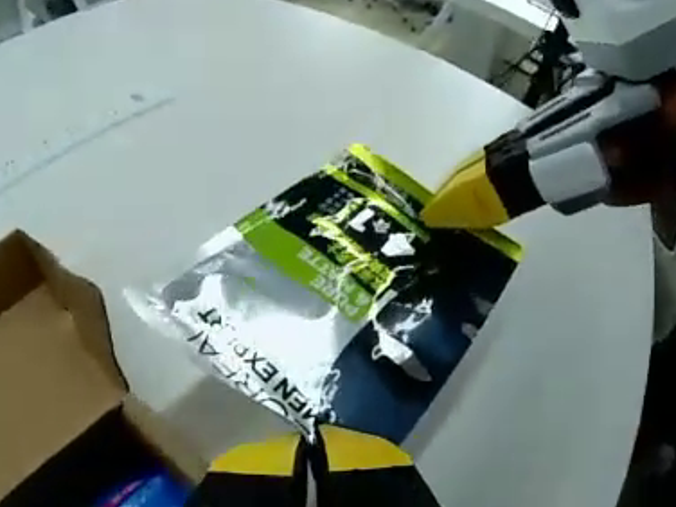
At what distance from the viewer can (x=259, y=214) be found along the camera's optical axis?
17.9cm

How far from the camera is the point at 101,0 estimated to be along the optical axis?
1.77 m

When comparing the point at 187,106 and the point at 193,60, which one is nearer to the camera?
the point at 187,106

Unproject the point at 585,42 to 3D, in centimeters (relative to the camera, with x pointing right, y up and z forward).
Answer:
(12.1, 10.1, 13.3)

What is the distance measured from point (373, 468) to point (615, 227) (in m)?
0.47

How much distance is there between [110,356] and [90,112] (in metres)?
0.36

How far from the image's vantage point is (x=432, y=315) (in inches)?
6.47

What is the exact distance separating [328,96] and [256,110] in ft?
0.31

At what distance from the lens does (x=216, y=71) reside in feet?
1.41

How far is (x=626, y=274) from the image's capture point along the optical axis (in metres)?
0.34

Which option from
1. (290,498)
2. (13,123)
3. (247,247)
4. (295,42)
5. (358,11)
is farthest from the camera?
(358,11)

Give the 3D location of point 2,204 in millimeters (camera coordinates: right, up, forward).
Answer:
(-297, 49, 241)

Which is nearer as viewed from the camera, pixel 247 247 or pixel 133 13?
pixel 247 247

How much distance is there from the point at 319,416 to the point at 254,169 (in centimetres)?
23.8

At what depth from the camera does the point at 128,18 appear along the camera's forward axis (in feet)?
1.84

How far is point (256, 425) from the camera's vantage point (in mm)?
188

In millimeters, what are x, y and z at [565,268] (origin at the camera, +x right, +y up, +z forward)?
(217, -12, 317)

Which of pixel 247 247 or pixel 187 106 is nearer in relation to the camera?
pixel 247 247

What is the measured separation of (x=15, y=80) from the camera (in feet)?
1.25

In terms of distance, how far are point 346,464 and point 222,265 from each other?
0.10 meters

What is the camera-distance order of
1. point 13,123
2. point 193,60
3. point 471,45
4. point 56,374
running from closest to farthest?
point 56,374 < point 13,123 < point 193,60 < point 471,45

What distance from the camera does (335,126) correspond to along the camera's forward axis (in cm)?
38.1

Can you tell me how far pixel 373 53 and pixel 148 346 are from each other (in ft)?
1.77
